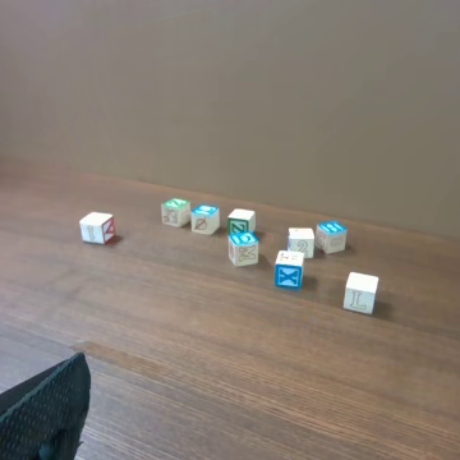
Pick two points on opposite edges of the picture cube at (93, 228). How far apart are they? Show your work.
Real span ≈ 4.0 cm
Edge pixels: (81, 228), (114, 228)
Apparent span = 114 − 81 = 33 px
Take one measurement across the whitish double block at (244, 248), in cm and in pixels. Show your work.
Real span ≈ 3.9 cm
Edge pixels: (244, 233), (244, 265)
Apparent span = 265 − 233 = 32 px
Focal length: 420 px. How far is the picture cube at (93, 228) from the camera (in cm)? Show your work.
Distance = focal length × real span ÷ apparent span = 420 × 4.0 ÷ 33 = 50.9 cm
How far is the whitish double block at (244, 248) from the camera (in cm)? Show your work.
Distance = focal length × real span ÷ apparent span = 420 × 3.9 ÷ 32 = 51.2 cm
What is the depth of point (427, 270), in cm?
51.3
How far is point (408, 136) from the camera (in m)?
0.57
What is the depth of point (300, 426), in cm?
30.1
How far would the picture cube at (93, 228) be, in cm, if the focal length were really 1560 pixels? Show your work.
Distance = focal length × real span ÷ apparent span = 1560 × 4.0 ÷ 33 = 189.1 cm
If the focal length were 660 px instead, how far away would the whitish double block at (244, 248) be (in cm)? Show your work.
Distance = focal length × real span ÷ apparent span = 660 × 3.9 ÷ 32 = 80.4 cm
